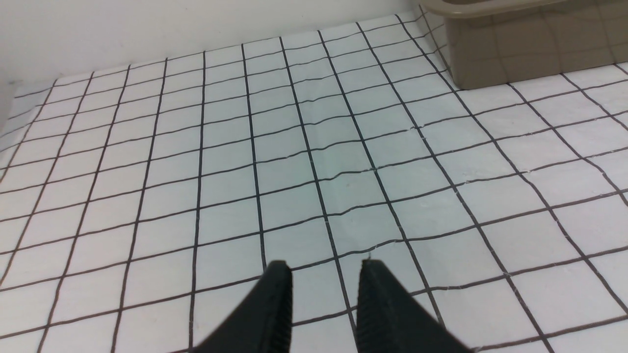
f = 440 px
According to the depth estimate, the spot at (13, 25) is 57.9 centimetres from the camera.
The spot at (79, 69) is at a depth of 63.0 centimetres.
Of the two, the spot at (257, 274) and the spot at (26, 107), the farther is the spot at (26, 107).
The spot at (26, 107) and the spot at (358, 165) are 46.0 centimetres apart.
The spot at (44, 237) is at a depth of 38.4 centimetres.
